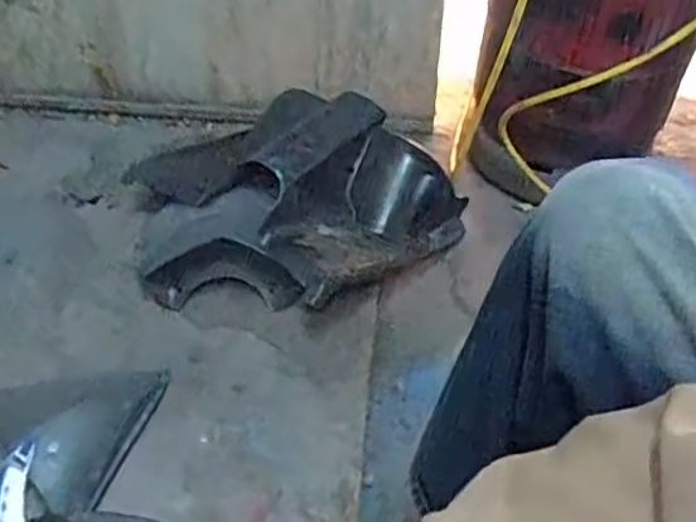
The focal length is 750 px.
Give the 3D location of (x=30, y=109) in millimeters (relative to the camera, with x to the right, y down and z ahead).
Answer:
(-550, -264, 1319)

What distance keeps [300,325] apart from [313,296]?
4.1 cm

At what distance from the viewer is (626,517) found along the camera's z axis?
13.97 inches

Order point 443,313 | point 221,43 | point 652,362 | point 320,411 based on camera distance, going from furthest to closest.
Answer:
point 221,43, point 443,313, point 320,411, point 652,362

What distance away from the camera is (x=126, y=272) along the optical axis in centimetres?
101.1

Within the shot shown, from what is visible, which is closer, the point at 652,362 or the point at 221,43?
the point at 652,362

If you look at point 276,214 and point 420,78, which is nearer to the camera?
point 276,214

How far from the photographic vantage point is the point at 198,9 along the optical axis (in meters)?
1.229

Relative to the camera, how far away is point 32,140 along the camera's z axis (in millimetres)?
1331

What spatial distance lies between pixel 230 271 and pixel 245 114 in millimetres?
404

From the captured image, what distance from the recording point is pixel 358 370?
0.942 meters

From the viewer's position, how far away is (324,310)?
96.3 cm

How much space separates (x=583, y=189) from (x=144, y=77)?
1062 mm

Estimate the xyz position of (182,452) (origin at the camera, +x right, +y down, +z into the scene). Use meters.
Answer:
(-0.190, 0.219, 0.865)

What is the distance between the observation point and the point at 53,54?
4.259ft

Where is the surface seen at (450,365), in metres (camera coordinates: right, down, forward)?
(0.132, 0.134, 0.961)

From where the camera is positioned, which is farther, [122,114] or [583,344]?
[122,114]

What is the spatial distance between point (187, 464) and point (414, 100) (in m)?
0.735

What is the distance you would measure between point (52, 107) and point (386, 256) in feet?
2.203

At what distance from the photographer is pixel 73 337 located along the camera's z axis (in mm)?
1001

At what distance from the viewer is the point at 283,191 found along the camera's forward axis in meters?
1.025

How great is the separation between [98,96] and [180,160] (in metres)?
0.343

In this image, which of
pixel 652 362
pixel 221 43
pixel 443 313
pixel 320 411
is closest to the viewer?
pixel 652 362
